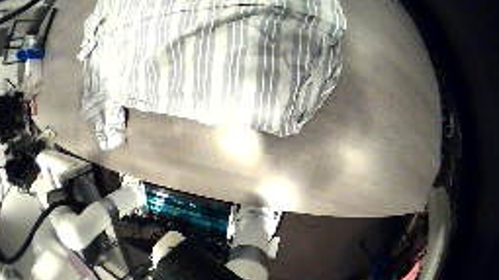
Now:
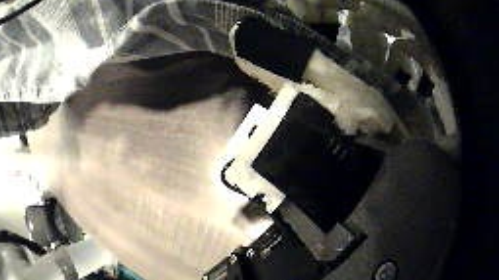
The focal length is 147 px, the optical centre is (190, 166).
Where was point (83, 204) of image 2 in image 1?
[124, 153]
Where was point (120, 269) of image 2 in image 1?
[150, 207]
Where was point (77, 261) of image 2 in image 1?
[118, 203]
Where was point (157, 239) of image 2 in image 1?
[182, 154]
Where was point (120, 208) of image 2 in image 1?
[157, 143]
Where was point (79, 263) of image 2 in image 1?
[120, 204]
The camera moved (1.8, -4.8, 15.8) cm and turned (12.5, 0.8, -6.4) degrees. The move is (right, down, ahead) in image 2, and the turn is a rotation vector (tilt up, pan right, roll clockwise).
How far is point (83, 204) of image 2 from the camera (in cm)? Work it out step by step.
Same point in image 1: (124, 153)
Lens distortion: too large to triangulate
Depth by eye ≈ 25.3 cm
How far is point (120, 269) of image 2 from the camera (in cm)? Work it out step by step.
Same point in image 1: (150, 207)
Lens distortion: too large to triangulate
Depth by eye ≈ 36.6 cm
